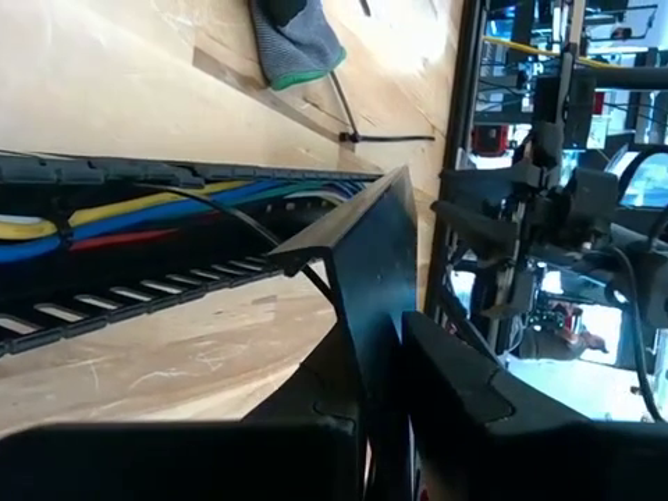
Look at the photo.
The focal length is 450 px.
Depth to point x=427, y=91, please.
About 0.565 meters.
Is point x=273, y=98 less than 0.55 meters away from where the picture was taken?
Yes.
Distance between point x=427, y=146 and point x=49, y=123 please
About 0.501 meters.
